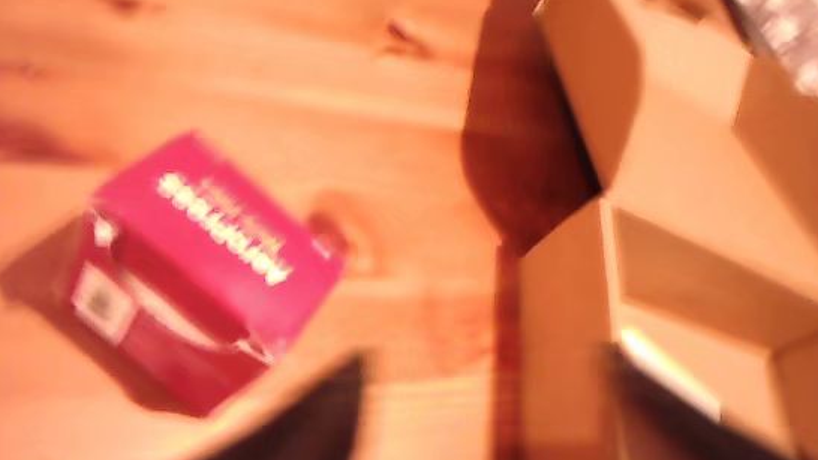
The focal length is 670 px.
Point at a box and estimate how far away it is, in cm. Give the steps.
Location: (195, 276)
Opposite edges: (96, 192), (286, 350)
Size in the image = √((286 − 96)² + (350 − 192)²) = 247 px
Physical size ≈ 6.6 cm
Depth = focal length × physical size / size in the image = 670 × 6.6 / 247 = 17.9 cm
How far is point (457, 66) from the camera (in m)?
0.410
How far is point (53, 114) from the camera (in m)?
0.259
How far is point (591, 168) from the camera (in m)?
0.431
